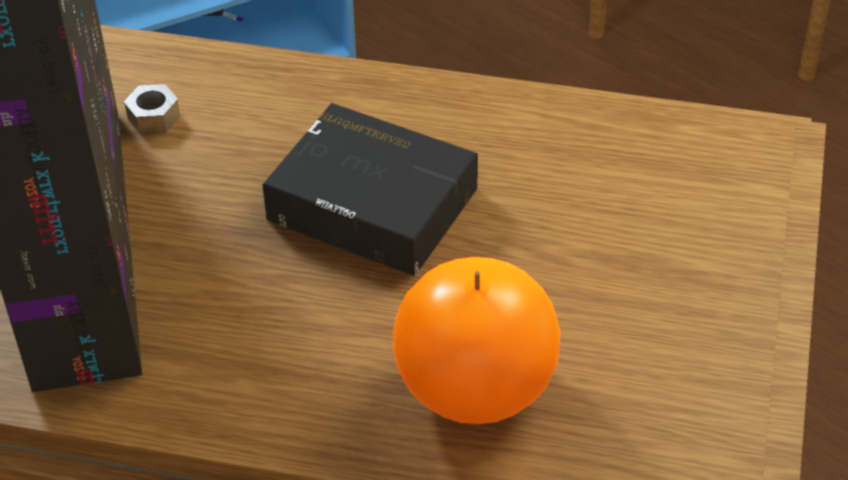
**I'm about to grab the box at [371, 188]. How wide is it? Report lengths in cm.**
around 9.4 centimetres

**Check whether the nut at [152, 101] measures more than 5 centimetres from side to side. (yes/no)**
no

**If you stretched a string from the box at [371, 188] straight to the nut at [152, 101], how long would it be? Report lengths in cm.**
around 16.0 centimetres

